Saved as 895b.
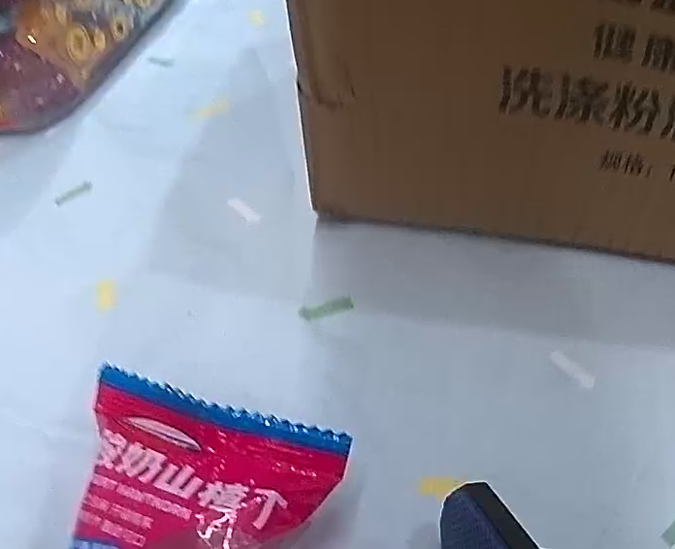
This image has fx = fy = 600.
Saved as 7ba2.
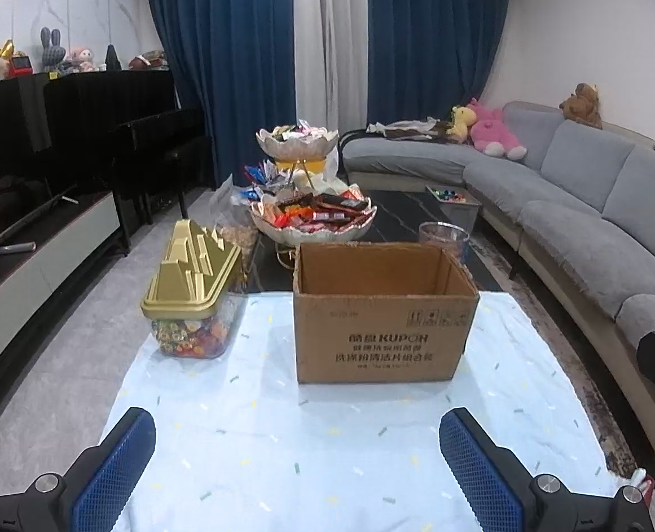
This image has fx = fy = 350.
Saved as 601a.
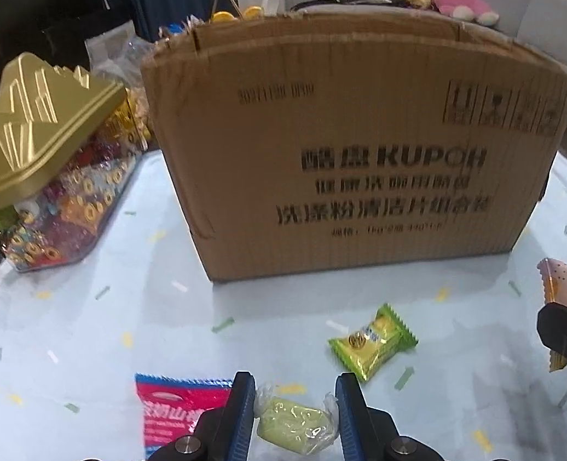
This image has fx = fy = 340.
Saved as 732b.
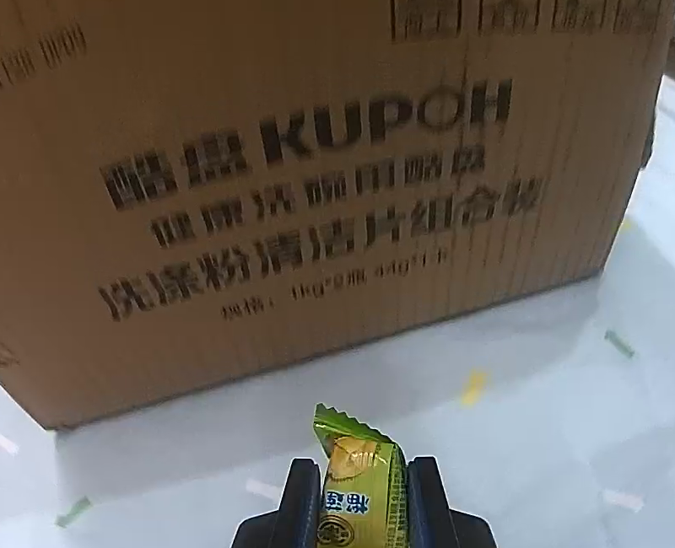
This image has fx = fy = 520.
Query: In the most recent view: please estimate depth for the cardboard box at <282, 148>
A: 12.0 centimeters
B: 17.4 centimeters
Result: A
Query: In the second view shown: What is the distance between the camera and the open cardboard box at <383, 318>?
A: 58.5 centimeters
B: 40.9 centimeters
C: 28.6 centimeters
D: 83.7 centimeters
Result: B
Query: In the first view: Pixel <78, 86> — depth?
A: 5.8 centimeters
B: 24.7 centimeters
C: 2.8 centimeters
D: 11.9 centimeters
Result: B
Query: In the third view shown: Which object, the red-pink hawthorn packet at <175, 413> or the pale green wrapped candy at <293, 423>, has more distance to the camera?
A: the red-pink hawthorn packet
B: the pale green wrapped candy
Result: A
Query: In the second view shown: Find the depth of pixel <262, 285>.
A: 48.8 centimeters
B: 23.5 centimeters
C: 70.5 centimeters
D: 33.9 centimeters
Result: C
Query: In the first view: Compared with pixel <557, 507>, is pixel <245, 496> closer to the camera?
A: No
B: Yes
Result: B
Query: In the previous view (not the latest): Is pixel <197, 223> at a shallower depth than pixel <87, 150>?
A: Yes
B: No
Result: A
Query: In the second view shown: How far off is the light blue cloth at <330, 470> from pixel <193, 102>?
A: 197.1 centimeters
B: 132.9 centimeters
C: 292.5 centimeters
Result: C
